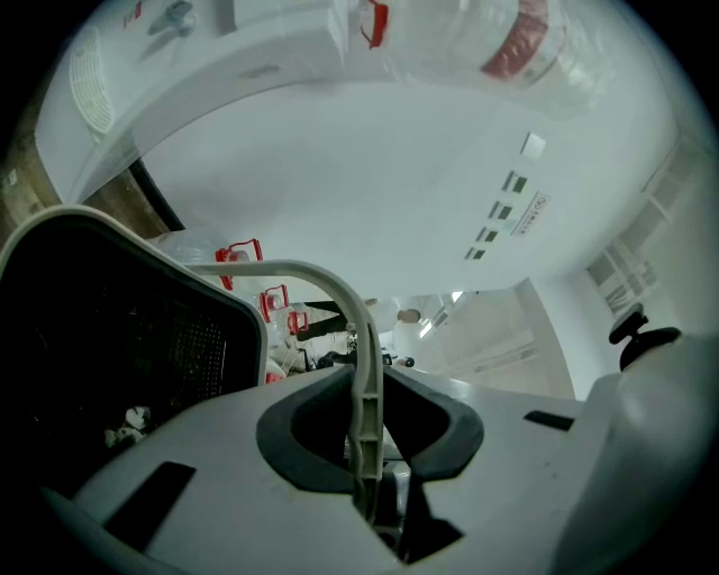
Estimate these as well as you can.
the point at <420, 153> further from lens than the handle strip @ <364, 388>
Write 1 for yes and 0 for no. 1
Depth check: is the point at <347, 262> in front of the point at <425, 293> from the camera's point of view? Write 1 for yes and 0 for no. 1
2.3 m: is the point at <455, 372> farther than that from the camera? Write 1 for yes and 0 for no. 1
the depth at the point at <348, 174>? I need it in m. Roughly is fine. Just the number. 0.47
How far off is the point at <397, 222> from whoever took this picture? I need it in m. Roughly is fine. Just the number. 0.63
